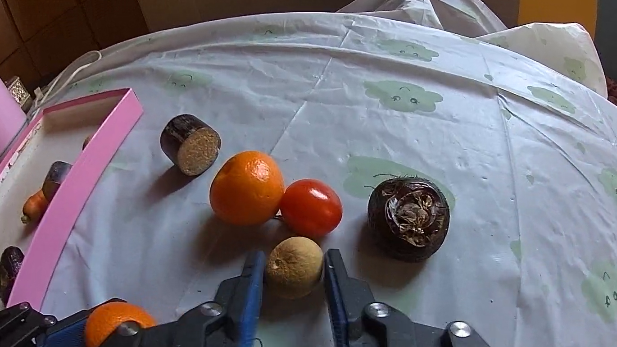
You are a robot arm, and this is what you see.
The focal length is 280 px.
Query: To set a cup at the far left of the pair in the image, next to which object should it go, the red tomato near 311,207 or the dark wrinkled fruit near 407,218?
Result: The red tomato
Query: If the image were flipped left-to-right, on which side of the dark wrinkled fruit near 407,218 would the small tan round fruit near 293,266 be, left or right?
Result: Right
